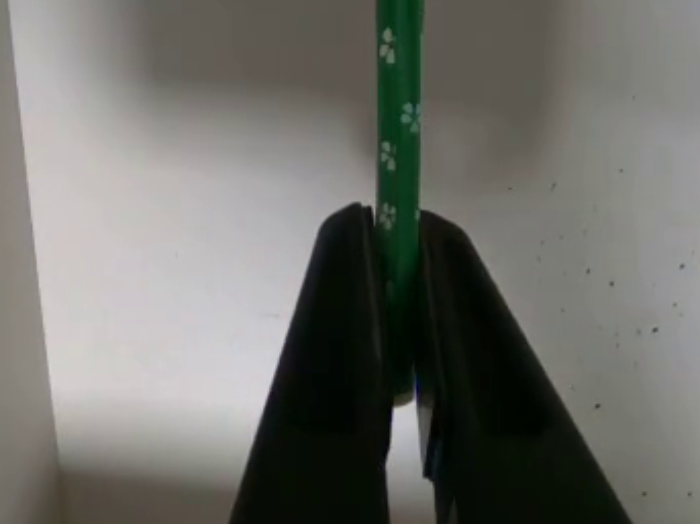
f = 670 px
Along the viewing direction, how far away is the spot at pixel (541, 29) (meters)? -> 0.151
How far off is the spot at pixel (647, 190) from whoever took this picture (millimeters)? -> 162
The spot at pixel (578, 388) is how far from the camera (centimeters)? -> 18.1
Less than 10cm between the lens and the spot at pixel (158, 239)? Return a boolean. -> False
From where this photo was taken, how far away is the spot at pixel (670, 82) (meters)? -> 0.152
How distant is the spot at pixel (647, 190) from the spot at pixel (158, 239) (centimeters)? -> 12.5
